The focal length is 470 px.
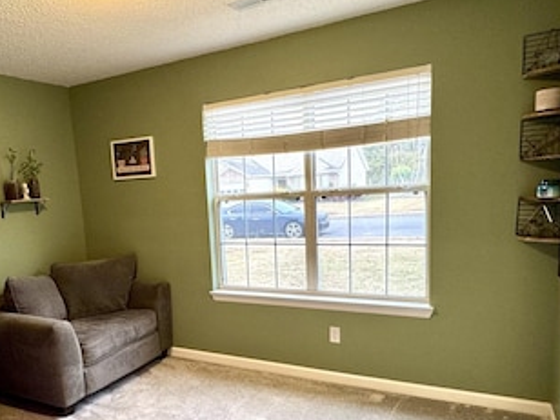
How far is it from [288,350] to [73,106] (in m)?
2.89

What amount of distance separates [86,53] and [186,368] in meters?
2.50

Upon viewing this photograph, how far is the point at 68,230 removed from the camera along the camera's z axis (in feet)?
13.5

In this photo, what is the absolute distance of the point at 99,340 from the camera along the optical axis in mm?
3078

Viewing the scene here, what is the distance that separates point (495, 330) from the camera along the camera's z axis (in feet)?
9.94

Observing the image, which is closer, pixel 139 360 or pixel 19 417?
pixel 19 417

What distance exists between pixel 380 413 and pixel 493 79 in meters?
2.04

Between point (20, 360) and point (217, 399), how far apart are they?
1357 mm

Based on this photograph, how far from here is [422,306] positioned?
3.19m

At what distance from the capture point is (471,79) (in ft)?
9.95

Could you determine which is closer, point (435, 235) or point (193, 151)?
point (435, 235)

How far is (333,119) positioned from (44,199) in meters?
2.46

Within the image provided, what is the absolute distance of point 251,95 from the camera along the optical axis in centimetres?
358

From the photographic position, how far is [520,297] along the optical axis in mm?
2972

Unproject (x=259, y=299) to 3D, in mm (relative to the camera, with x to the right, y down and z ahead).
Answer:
(-188, 699, 3600)

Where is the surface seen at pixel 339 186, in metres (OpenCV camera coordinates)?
(0.37, -0.14, 3.46)

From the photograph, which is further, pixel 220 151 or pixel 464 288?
pixel 220 151

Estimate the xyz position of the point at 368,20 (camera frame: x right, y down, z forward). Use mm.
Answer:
(499, -1149, 3236)

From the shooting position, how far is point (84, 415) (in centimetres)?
281

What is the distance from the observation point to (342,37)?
3304 millimetres

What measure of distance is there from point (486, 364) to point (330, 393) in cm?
96
